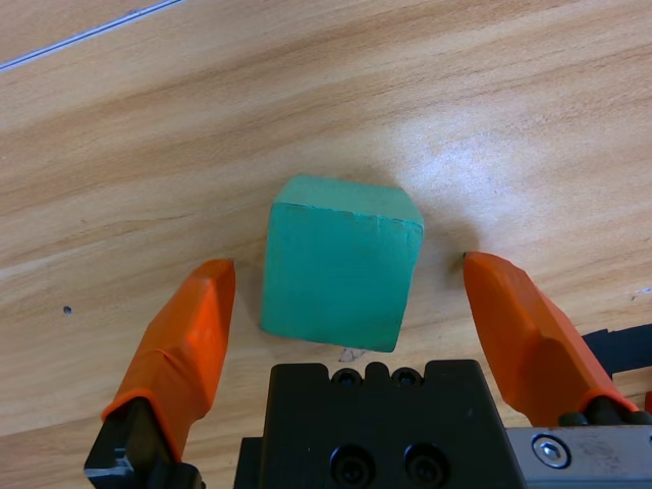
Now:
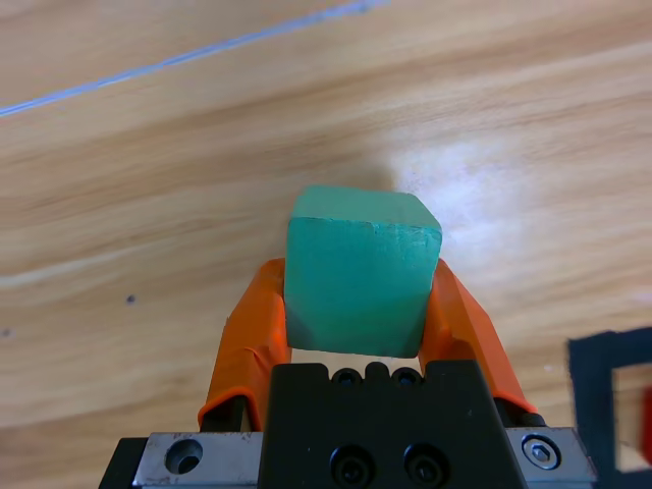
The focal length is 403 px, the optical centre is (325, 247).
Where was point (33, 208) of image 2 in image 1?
out of view
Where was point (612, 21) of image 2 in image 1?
out of view
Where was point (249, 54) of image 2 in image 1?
[162, 26]
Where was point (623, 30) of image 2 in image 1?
out of view
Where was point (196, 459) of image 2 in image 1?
on the gripper
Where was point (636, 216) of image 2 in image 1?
[629, 199]
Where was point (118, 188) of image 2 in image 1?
[36, 189]
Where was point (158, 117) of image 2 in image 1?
[68, 106]
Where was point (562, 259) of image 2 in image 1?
[544, 251]
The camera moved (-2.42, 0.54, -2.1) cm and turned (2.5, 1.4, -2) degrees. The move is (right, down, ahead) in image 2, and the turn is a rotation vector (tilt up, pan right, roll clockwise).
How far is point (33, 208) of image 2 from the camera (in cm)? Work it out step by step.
In image 1: out of view, so can't triangulate
Depth ≈ 17.1 cm
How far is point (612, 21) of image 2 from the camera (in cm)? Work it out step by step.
In image 1: out of view, so can't triangulate
Depth ≈ 14.1 cm
